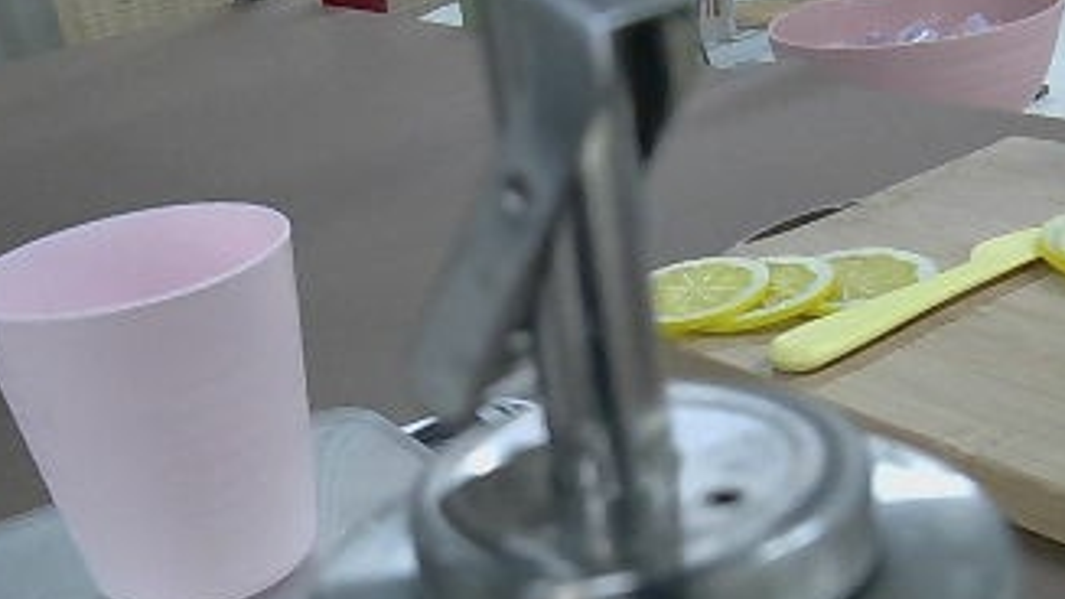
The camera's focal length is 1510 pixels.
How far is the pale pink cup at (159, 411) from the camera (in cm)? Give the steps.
True span ≈ 6.5 cm
Endpoints: (20, 429), (305, 393)
Span in pixels = √((305 - 20)² + (429 - 393)²) = 287 px
Distance = focal length · true span / span in pixels = 1510 · 6.5 / 287 = 34.2 cm
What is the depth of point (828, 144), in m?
0.753
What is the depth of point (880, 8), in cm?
110.1
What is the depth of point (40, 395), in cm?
33.0
